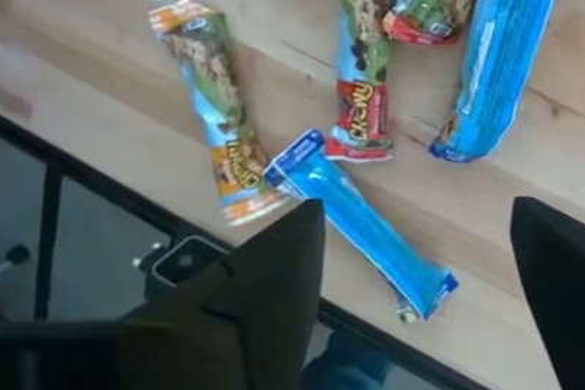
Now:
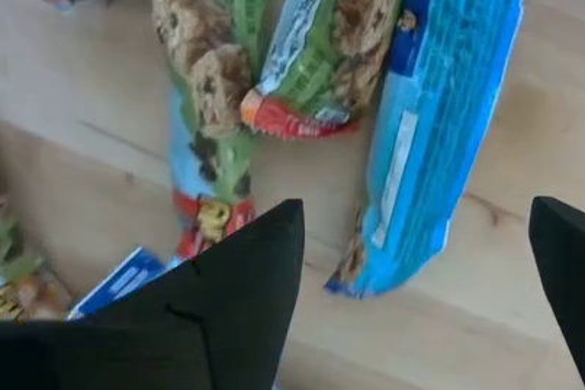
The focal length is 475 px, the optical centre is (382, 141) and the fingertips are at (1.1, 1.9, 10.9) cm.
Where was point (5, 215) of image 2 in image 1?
[238, 98]
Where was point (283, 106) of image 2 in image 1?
[409, 21]
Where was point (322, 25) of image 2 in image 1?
out of view
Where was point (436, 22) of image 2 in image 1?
out of view
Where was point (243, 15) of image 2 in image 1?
out of view
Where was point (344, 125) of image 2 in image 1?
[447, 37]
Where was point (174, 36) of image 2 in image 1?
out of view
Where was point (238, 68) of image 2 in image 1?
out of view
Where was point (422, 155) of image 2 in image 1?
[496, 51]
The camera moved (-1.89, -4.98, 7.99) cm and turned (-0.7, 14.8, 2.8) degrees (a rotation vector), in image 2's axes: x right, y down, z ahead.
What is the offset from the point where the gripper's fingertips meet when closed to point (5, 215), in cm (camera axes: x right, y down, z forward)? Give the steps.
Match in image 1: (238, 98)
Lens distortion: small
Without the rotation = (238, 98) rotated by (0.7, -14.8, -2.8) degrees = (86, 98)
Parallax in y = 98 - 215 = -117 px
Pixels from centre = 98 - 141 = -43 px
Depth = (focal length * move down - pixels from centre * move ahead) / parallax = (475 * (-4.98) - (-43) * 7.99) / (-117) = (-2365.5 - (-343.57)) / (-117) = -2021.93 / (-117) = 17.3 cm
Right of the camera ≈ -14.0 cm
Down from the camera ≈ 2.8 cm
From the fingertips = (right, down, depth) - fingertips = (-14.0, 2.8, 17.3) - (1.1, 1.9, 10.9) = (-15.1, 0.9, 6.4) cm
Between the fingers? no
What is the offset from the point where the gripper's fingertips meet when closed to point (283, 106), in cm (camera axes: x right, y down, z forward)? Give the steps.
Match in image 1: (409, 21)
Lens distortion: small
Without the rotation = (409, 21) rotated by (0.7, -14.8, -2.8) degrees = (279, 14)
Parallax in y = 14 - 106 = -92 px
Pixels from centre = 14 - 141 = -127 px
Depth = (focal length * move down - pixels from centre * move ahead) / parallax = (475 * (-4.98) - (-127) * 7.99) / (-92) = (-2365.5 - (-1014.73)) / (-92) = -1350.77 / (-92) = 14.7 cm
Right of the camera = (x - centre x) * depth / focal length = (283 - 382) * 14.7 / 475 = -3.1 cm
Down from the camera = (y - centre y) * depth / focal length = (106 - 141) * 14.7 / 475 = -1.1 cm
From the fingertips = (right, down, depth) - fingertips = (-3.1, -1.1, 14.7) - (1.1, 1.9, 10.9) = (-4.2, -3.0, 3.8) cm
Between the fingers? no
